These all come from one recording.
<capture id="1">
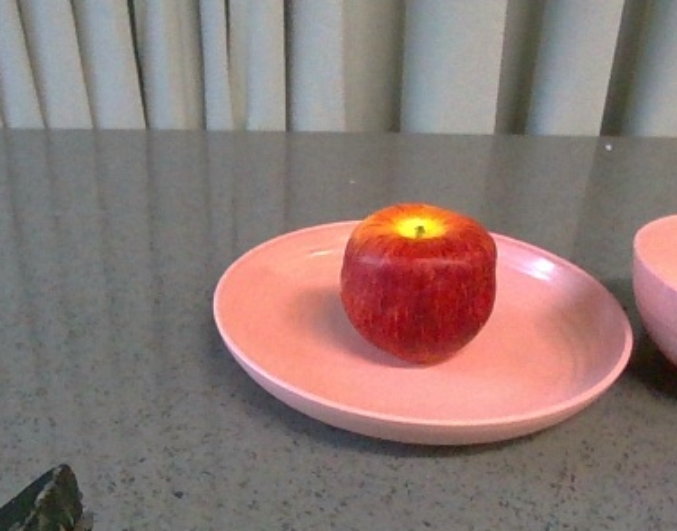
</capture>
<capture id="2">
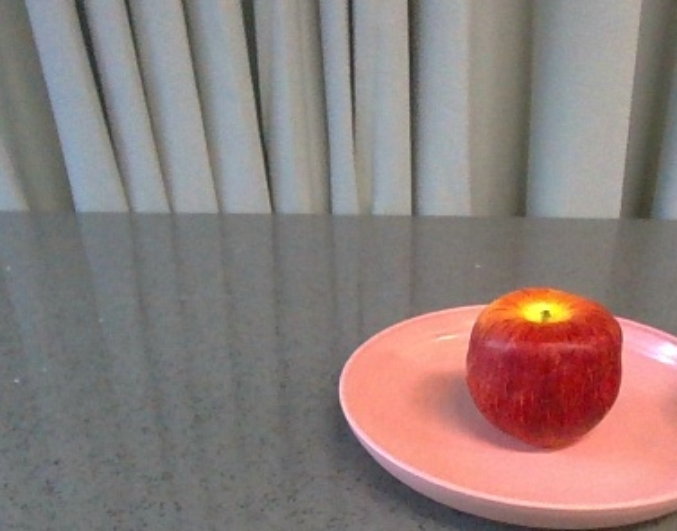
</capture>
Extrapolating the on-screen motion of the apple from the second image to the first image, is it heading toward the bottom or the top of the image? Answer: The top
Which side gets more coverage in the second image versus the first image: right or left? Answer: Left
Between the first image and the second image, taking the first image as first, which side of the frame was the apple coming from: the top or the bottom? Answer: The top
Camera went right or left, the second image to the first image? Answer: Right
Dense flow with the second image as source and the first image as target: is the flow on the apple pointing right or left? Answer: Left
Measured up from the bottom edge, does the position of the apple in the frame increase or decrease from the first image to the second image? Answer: Decrease
